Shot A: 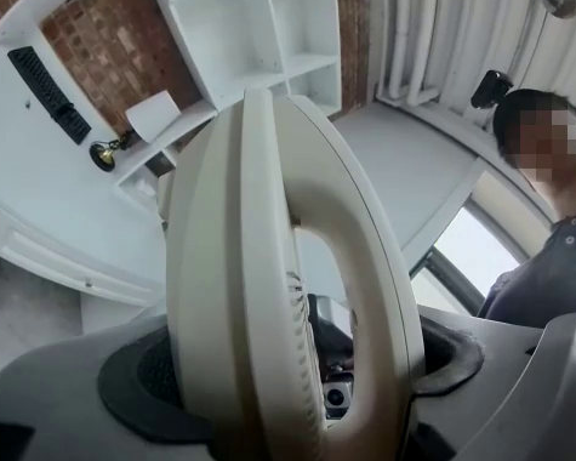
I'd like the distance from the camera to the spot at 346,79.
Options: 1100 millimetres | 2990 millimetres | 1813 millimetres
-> 1100 millimetres
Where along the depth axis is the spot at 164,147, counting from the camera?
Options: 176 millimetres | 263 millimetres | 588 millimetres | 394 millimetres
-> 588 millimetres
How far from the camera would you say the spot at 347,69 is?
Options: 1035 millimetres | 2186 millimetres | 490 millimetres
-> 1035 millimetres
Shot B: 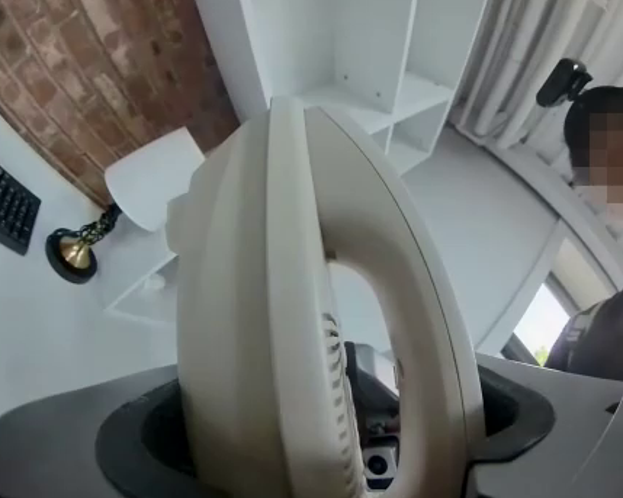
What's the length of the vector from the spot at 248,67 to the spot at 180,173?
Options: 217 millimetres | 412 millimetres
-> 217 millimetres
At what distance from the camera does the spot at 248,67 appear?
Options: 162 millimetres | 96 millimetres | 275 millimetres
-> 275 millimetres
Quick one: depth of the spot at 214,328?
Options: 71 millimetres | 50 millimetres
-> 71 millimetres
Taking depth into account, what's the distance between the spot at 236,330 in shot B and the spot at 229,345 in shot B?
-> 6 millimetres
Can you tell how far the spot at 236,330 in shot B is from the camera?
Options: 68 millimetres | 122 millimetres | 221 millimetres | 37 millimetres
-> 68 millimetres
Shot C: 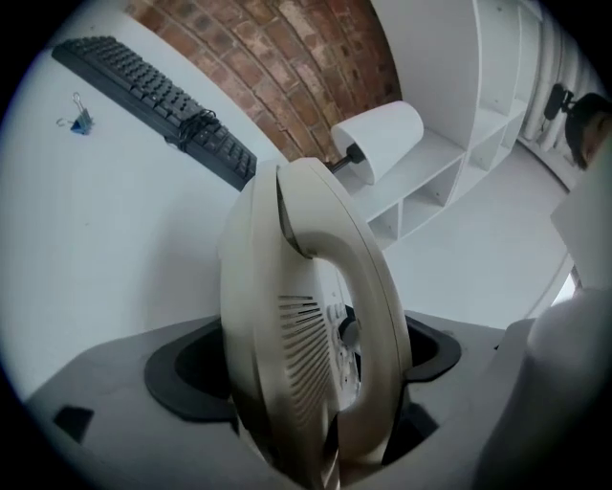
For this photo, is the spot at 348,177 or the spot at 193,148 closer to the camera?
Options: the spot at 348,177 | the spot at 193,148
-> the spot at 193,148
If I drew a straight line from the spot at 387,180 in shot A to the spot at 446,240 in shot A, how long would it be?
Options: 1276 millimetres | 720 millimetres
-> 720 millimetres
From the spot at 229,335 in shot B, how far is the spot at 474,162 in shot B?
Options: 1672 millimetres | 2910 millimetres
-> 1672 millimetres
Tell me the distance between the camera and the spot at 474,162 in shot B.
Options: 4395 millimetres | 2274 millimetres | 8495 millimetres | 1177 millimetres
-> 1177 millimetres
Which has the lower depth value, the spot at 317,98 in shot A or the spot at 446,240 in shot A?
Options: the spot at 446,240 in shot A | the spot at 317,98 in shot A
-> the spot at 317,98 in shot A
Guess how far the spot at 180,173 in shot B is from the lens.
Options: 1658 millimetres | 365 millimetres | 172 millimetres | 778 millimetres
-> 365 millimetres
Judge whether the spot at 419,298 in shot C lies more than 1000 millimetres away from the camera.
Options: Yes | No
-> No
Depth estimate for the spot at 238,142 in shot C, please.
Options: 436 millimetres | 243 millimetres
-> 243 millimetres
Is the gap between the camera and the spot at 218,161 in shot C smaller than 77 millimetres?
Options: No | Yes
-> No
